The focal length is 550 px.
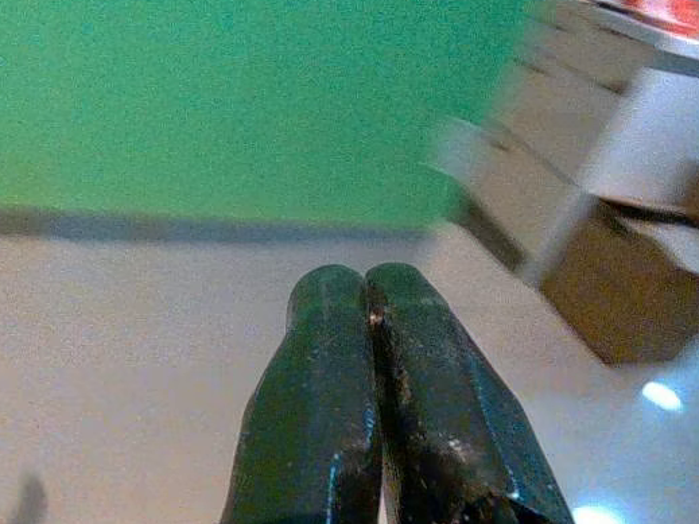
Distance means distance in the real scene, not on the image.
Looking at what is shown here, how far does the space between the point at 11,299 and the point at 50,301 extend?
0.028 metres

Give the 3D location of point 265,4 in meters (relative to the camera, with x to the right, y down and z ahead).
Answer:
(-0.054, -0.165, 0.344)

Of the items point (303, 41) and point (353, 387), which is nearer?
point (353, 387)

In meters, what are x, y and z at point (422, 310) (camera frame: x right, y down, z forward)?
(0.010, 0.007, 0.075)

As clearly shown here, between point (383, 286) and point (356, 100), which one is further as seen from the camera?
point (356, 100)

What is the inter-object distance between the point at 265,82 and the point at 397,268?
319mm

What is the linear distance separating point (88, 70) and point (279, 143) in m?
0.138

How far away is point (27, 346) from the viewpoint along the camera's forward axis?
453 mm

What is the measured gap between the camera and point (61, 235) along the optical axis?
400 millimetres

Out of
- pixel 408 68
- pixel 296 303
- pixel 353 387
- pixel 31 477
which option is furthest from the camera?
pixel 31 477

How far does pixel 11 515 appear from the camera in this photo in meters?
0.601

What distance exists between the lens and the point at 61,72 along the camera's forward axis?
0.328m

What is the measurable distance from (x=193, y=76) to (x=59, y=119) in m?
0.092

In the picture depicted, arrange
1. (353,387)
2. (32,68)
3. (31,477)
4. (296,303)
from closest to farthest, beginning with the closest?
(353,387), (296,303), (32,68), (31,477)

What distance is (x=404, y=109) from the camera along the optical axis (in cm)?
42.1

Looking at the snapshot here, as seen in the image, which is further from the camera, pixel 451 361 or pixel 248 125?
pixel 248 125

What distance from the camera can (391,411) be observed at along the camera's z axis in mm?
66

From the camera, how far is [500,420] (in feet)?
0.202

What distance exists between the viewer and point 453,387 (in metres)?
0.063

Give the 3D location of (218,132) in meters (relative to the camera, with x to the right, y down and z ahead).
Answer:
(-0.094, -0.093, 0.386)

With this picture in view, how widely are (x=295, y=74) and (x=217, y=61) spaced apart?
55 millimetres

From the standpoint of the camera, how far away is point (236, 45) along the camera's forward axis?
1.157 feet

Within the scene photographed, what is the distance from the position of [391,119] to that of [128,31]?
197 millimetres
